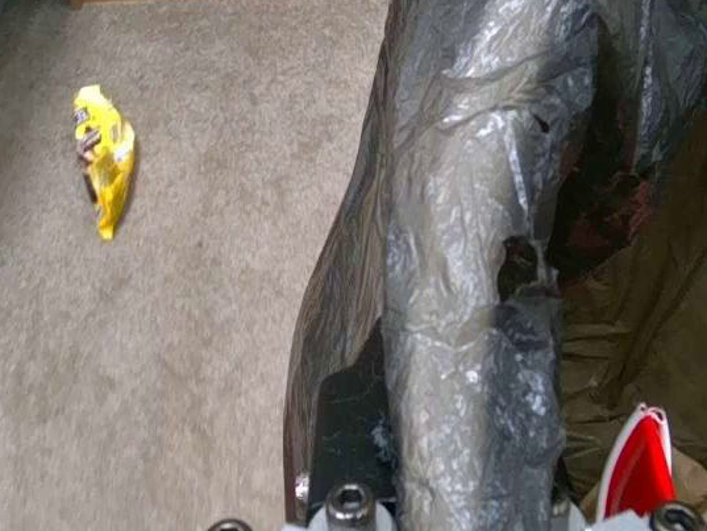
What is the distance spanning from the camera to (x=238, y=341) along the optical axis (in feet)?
2.180

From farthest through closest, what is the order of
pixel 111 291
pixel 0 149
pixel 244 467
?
pixel 0 149
pixel 111 291
pixel 244 467

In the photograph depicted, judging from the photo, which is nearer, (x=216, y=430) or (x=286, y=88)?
(x=216, y=430)

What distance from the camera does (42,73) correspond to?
93.8 cm

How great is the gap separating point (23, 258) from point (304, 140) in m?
0.348

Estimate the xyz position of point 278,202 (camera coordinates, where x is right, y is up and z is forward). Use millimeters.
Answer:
(-89, 55, 776)

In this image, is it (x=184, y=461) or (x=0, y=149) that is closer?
(x=184, y=461)

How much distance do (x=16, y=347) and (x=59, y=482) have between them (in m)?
0.148

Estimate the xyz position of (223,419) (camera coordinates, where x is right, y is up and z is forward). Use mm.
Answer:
(-124, -111, 613)

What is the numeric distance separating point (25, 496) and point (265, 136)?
16.83 inches

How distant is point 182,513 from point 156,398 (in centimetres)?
10.2

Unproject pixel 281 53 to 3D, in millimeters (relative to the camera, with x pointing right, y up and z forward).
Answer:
(-105, 230, 951)

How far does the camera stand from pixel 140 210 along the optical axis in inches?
30.52

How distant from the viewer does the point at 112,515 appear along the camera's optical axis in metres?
0.563

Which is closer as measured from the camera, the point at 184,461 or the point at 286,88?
the point at 184,461

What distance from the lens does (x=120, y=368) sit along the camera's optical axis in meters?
0.650

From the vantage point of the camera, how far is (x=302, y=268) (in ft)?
2.347

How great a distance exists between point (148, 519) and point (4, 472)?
146 mm

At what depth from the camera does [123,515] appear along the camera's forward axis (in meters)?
0.562

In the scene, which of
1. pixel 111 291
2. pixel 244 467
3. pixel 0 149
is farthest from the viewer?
pixel 0 149

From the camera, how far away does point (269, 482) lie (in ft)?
1.890

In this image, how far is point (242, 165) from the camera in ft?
2.675

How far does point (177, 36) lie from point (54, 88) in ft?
0.597
